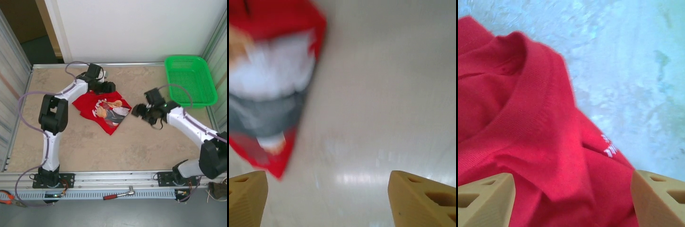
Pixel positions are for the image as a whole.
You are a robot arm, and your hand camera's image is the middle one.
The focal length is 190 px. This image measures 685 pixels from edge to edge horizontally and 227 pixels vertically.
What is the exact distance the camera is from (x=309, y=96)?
0.713ft

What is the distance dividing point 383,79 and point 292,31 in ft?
0.318

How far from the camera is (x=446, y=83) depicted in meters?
0.161

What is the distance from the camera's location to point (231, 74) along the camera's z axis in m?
0.177

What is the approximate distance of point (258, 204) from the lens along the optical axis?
8.2 centimetres

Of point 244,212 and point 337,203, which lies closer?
point 244,212

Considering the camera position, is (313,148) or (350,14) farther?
(313,148)

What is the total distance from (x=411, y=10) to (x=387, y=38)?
0.092ft

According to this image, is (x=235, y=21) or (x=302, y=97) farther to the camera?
(x=302, y=97)

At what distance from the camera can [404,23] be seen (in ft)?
0.540

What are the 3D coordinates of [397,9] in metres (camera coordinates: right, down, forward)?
(0.048, -0.090, 0.164)

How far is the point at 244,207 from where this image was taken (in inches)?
2.72

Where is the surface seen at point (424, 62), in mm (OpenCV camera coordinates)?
(70, -44, 164)

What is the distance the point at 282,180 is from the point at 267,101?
0.131 m

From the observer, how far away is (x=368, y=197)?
211 millimetres

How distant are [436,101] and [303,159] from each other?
0.166 metres

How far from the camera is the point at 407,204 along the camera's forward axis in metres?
0.076
